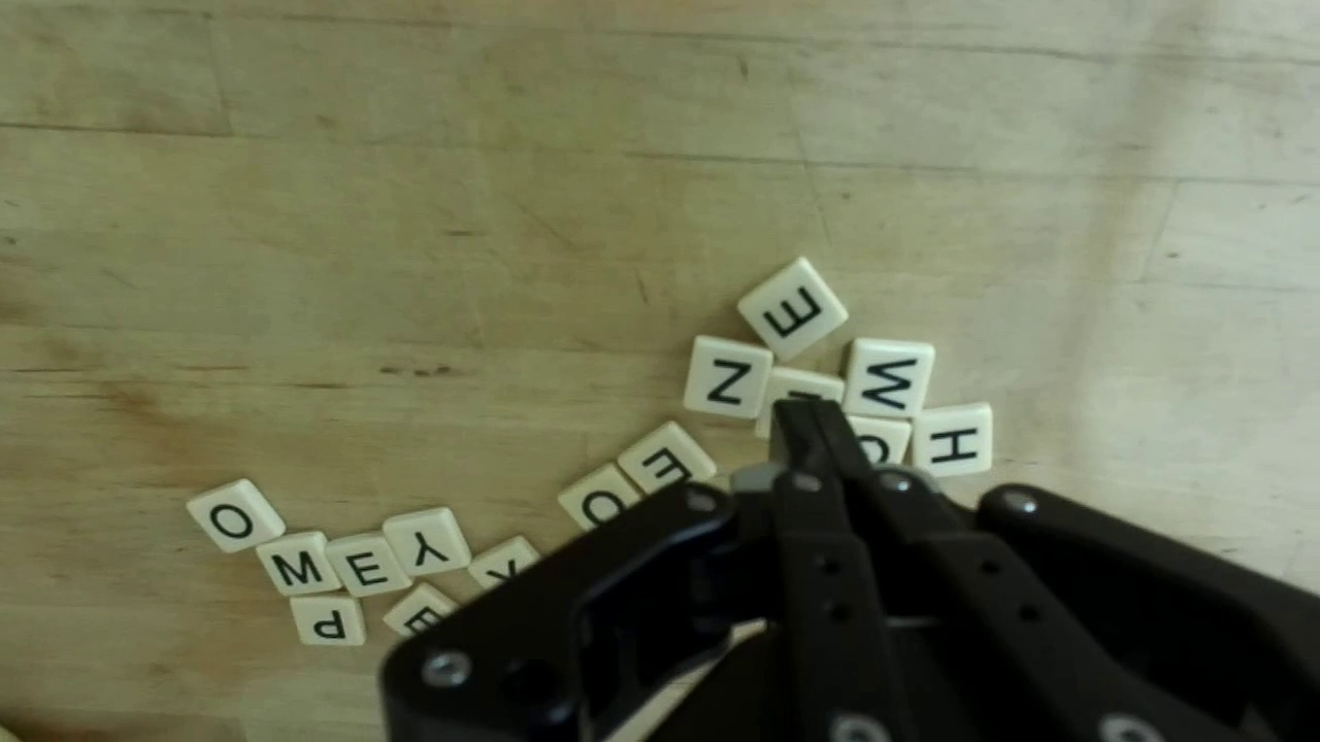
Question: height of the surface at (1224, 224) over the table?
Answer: About 0 mm.

